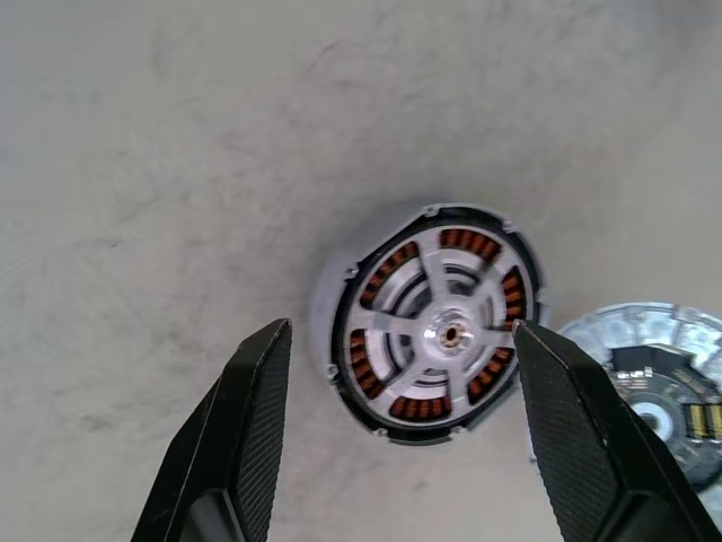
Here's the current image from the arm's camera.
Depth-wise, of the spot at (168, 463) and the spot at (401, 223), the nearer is the spot at (168, 463).
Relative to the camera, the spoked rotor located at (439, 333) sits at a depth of 15.3 centimetres.
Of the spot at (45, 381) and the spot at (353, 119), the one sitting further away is the spot at (353, 119).
